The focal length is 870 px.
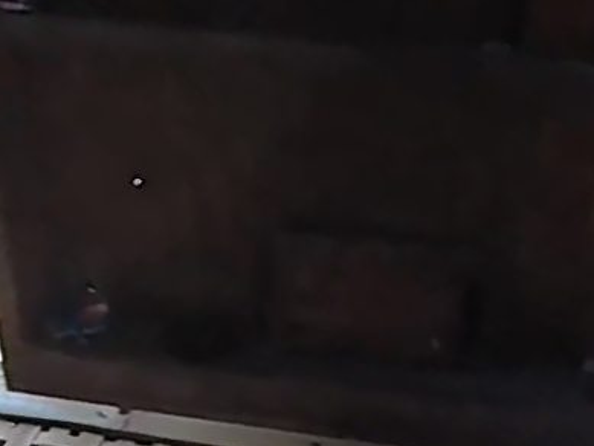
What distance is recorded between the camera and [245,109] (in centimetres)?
105.8

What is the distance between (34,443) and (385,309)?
1.414 ft

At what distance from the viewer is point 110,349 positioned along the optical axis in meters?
1.083

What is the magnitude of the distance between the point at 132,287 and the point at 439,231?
0.394m

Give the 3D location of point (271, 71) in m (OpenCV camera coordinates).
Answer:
(-0.028, -0.177, 1.042)

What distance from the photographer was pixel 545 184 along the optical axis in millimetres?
990

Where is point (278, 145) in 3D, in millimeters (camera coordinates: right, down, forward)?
(-20, -92, 1067)

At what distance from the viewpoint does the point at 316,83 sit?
103.2 centimetres

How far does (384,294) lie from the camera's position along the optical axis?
3.394ft

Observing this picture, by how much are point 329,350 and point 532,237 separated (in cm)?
28.0

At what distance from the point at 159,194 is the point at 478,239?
0.426m

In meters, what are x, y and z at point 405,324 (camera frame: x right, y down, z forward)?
(0.131, 0.122, 1.029)

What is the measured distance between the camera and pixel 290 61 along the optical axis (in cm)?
103.7

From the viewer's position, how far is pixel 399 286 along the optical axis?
40.54 inches

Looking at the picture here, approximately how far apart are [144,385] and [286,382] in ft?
0.561

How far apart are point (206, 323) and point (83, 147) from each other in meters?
0.257

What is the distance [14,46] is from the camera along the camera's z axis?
3.155 ft

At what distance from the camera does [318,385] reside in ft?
3.404
